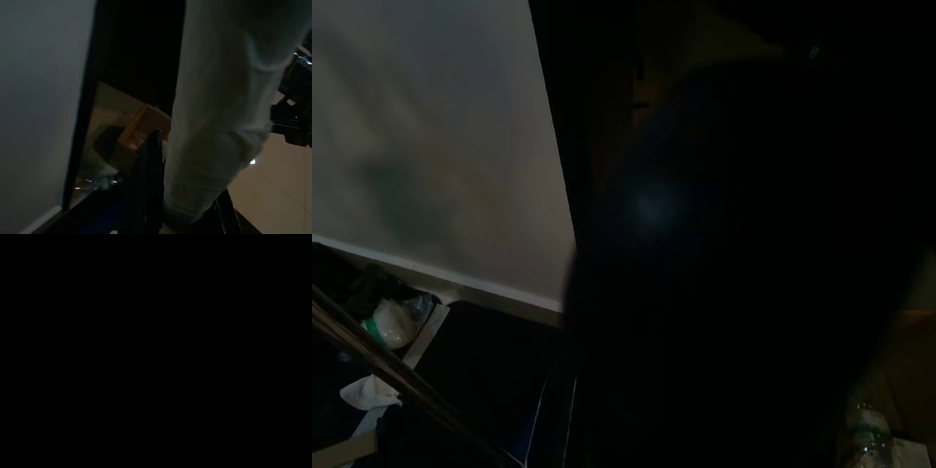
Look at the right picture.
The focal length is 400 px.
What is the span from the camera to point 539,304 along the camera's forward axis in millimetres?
711

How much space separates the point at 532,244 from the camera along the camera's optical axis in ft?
1.838

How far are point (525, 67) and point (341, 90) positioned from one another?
246 mm

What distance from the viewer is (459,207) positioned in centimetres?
54.2

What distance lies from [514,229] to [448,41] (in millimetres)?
259

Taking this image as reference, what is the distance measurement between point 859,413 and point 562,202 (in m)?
0.559

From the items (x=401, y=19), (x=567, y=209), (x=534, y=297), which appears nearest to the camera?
(x=401, y=19)

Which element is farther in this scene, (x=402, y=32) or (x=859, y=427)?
(x=859, y=427)

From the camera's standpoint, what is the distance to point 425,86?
394 mm

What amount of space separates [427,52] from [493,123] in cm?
8.3

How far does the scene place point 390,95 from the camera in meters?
0.419

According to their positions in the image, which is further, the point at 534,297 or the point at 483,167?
the point at 534,297

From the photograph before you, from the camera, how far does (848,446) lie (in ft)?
1.932

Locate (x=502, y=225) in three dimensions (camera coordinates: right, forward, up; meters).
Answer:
(-0.169, 0.546, 0.004)

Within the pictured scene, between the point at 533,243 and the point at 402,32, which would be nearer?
the point at 402,32

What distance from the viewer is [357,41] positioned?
0.377 meters

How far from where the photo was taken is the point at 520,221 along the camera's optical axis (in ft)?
1.719

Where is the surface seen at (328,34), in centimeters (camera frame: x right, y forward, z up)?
(-28.4, 38.1, 18.7)

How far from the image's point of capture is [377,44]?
37.2cm

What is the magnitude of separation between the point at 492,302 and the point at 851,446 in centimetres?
64.0

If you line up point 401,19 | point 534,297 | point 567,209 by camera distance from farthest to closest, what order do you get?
point 534,297, point 567,209, point 401,19

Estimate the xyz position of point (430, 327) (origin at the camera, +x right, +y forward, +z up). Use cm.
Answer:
(-36.9, 74.9, -19.0)

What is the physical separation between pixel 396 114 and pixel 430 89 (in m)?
0.074
